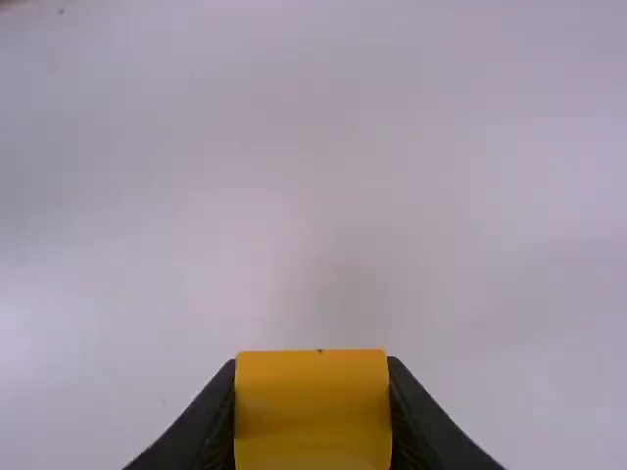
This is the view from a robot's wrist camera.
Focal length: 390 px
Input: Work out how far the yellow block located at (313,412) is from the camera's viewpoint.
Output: 7.7 centimeters
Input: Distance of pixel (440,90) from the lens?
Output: 21.5 centimeters
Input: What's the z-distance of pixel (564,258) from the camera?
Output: 21.0 centimeters
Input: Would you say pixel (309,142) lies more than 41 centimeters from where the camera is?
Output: no
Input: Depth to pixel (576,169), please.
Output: 21.2 centimeters
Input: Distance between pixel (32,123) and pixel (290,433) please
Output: 23.8 centimeters
